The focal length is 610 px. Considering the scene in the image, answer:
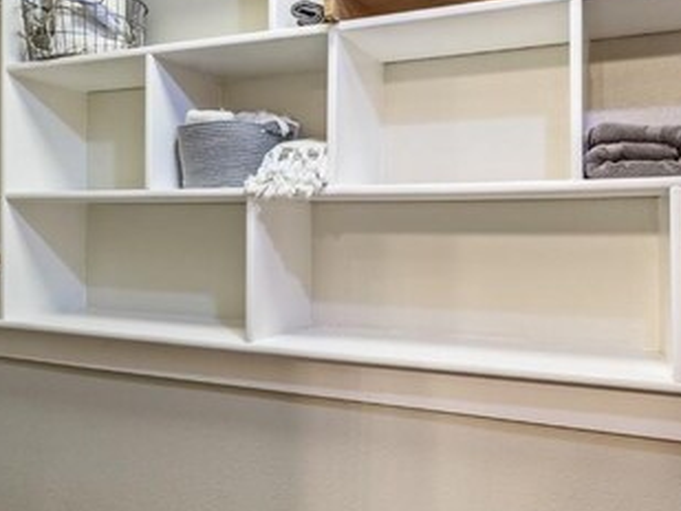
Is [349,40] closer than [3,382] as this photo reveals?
Yes

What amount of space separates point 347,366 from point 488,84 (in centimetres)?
68

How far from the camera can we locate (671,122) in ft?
3.78

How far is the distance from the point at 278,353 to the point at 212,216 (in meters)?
0.51

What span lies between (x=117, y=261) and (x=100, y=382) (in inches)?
14.1

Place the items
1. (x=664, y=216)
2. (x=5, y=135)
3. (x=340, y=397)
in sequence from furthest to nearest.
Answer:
1. (x=5, y=135)
2. (x=340, y=397)
3. (x=664, y=216)

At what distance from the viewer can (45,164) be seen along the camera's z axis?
5.44ft

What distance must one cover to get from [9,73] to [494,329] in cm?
135

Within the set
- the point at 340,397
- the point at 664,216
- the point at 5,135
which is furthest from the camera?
the point at 5,135

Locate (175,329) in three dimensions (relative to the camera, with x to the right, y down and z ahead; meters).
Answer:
(-0.38, 0.17, 1.45)

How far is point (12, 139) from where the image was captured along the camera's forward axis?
5.17 feet

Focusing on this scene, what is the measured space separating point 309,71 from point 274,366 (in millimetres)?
706

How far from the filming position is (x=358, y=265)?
1444mm

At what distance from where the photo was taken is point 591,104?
47.9 inches

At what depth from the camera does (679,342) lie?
3.09 feet

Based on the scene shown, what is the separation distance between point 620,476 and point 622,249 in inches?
16.6

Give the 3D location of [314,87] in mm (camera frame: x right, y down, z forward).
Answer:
(-62, -414, 1472)

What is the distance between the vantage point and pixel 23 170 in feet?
5.27

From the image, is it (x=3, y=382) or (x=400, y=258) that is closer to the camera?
(x=400, y=258)

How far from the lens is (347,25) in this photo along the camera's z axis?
3.79 feet

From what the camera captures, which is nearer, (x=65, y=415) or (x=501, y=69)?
(x=501, y=69)

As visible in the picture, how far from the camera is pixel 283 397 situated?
1351 millimetres

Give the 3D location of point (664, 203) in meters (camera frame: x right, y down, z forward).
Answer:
(0.56, -0.09, 1.03)
